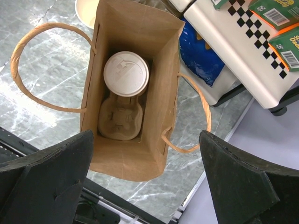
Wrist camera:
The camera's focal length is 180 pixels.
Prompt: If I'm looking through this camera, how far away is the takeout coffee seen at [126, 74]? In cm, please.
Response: 36 centimeters.

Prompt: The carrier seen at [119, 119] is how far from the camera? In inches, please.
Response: 19 inches.

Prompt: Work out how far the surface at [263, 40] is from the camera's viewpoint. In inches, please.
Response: 12 inches.

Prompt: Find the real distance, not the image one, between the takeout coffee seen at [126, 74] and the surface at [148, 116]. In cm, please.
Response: 11 centimeters.

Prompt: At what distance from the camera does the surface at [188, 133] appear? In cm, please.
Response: 54 centimeters.

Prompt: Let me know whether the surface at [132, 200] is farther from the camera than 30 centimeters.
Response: Yes.

